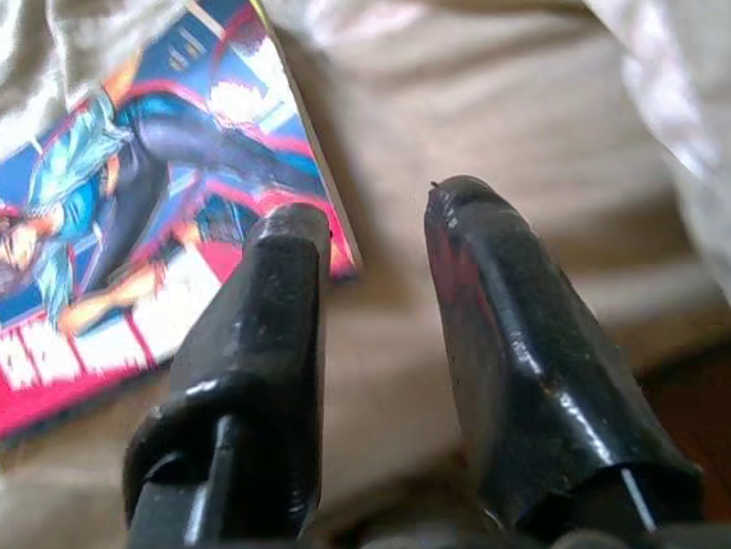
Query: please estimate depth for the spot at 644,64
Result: Roughly 16.6 centimetres from the viewpoint.
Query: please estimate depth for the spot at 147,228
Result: Roughly 23.1 centimetres from the viewpoint.
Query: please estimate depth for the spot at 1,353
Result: Roughly 24.7 centimetres from the viewpoint.
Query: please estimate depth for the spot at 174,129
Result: Roughly 23.8 centimetres from the viewpoint.
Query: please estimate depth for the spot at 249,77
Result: Roughly 22.7 centimetres from the viewpoint.
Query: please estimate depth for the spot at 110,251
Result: Roughly 23.6 centimetres from the viewpoint.
